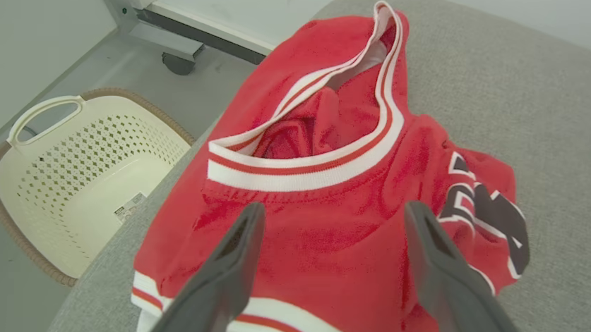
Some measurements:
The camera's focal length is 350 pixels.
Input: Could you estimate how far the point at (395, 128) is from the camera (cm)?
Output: 16.8 centimetres
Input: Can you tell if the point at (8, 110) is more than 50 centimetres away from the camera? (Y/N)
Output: Y
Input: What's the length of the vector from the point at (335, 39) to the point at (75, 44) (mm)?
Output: 711 millimetres
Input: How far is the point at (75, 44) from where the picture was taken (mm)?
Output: 747 millimetres
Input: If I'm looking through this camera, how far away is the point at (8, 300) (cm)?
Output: 55.9 centimetres
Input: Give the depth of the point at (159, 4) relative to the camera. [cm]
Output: 78.9 centimetres
